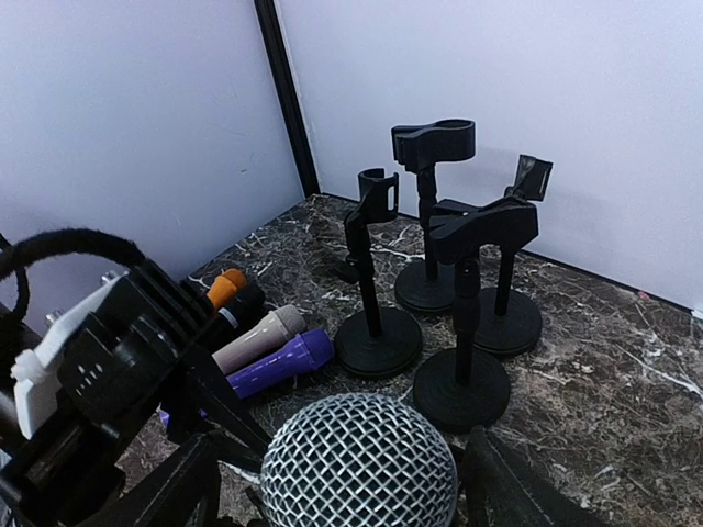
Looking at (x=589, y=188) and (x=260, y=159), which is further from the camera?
(x=260, y=159)

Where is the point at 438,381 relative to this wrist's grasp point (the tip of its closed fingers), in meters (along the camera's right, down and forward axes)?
(0.105, 0.075, 0.291)

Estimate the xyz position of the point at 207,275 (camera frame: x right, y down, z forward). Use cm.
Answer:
(-25.3, 2.0, 67.8)

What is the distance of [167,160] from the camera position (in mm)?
640

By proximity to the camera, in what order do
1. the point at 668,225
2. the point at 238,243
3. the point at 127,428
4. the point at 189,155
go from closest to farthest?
1. the point at 127,428
2. the point at 668,225
3. the point at 189,155
4. the point at 238,243

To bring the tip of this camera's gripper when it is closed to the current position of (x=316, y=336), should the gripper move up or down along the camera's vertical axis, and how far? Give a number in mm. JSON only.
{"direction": "down", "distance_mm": 33}

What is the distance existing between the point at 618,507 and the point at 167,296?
401 millimetres

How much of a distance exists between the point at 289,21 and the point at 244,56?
0.387 feet

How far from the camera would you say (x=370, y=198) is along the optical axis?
0.352 meters

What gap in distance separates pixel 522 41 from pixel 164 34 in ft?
1.943

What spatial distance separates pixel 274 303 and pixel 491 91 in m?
0.456

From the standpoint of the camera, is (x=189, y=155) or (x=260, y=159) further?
(x=260, y=159)

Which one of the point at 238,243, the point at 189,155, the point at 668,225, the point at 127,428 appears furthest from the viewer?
the point at 238,243

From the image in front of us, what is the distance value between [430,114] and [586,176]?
0.876 feet

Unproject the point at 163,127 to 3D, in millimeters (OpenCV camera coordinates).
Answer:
(-330, -252, 612)

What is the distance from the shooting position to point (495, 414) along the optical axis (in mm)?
344

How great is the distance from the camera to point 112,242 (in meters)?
0.090

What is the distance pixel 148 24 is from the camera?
1.692 feet

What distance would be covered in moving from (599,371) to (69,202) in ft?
2.688

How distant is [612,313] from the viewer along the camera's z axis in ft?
1.364

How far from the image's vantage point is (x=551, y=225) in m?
0.520

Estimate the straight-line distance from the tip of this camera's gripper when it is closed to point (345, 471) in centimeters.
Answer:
2.0

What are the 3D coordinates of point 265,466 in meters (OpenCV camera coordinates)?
(-0.019, 0.050, 0.083)

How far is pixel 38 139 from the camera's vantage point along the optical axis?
45.1 centimetres

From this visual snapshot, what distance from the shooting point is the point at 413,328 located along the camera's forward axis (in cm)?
45.8

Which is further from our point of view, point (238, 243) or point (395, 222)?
point (238, 243)

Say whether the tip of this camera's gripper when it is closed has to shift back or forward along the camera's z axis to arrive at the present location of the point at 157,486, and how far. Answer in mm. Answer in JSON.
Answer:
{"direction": "back", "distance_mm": 32}
